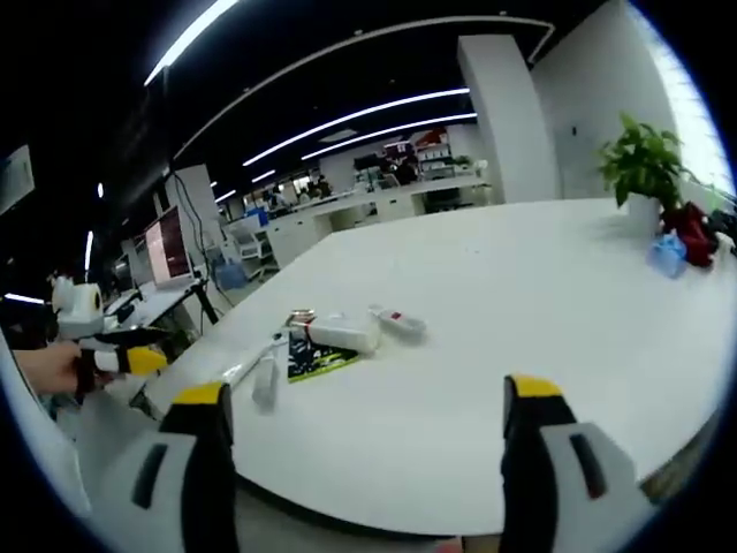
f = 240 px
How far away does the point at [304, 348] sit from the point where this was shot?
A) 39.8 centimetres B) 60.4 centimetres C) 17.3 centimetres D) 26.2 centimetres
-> A)
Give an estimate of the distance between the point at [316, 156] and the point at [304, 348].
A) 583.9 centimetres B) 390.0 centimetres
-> A)
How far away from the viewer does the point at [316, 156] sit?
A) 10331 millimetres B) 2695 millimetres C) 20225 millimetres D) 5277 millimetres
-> D)
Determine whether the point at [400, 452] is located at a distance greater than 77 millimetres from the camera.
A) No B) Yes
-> B)
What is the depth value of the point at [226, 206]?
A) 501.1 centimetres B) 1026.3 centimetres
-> A)
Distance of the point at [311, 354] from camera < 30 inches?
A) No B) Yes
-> B)
